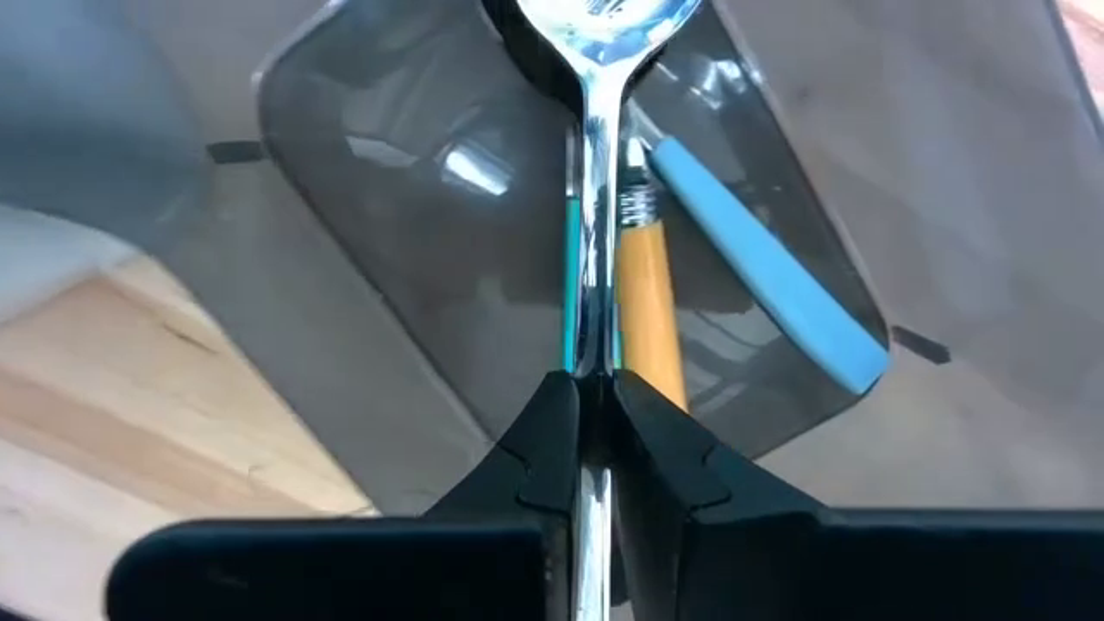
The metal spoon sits 4 in from the camera.
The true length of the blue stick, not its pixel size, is 4 in.
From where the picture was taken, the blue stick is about 6 in away.
